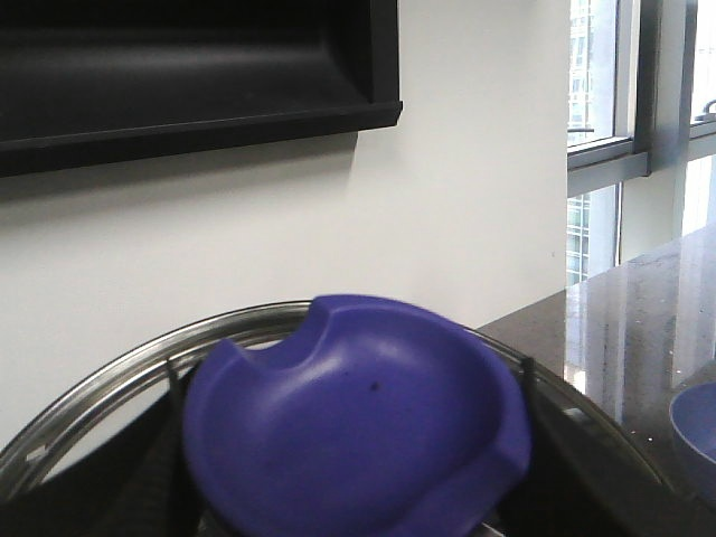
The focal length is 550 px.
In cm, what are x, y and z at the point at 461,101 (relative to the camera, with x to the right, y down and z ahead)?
(12.7, -17.9, 68.3)

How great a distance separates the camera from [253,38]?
1.597 feet

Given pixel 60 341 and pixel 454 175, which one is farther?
pixel 454 175

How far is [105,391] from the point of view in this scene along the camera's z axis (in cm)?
16.9

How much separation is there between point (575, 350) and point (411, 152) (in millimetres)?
323

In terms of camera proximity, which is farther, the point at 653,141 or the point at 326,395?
the point at 653,141

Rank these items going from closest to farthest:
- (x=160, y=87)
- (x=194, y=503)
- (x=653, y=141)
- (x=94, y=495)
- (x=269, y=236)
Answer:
(x=94, y=495)
(x=194, y=503)
(x=160, y=87)
(x=269, y=236)
(x=653, y=141)

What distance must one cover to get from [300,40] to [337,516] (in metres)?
0.493

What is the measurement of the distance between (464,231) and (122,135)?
0.458 m

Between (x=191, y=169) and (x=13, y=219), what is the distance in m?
0.143

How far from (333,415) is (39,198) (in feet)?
1.383

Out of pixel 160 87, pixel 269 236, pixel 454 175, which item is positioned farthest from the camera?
pixel 454 175

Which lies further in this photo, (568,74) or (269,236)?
(568,74)

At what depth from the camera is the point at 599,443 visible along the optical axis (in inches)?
3.10

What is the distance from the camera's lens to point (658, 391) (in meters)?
0.600

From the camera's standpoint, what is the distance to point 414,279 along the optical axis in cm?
68.9

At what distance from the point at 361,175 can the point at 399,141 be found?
6.5cm

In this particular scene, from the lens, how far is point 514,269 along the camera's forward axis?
31.76 inches

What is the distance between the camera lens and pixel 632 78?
61.91 inches

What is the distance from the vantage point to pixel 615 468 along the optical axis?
7.2 cm

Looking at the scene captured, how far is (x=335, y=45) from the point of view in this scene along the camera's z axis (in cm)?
52.8

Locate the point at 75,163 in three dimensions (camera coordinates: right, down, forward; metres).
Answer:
(-0.195, -0.057, 0.383)

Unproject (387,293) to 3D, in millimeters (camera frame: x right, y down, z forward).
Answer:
(35, 57, 667)
